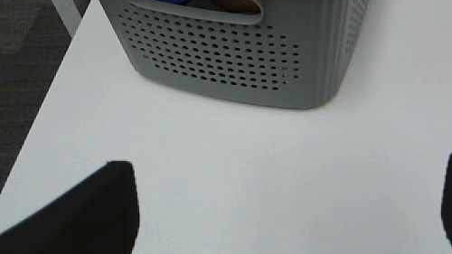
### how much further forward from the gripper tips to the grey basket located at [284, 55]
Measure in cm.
26.3

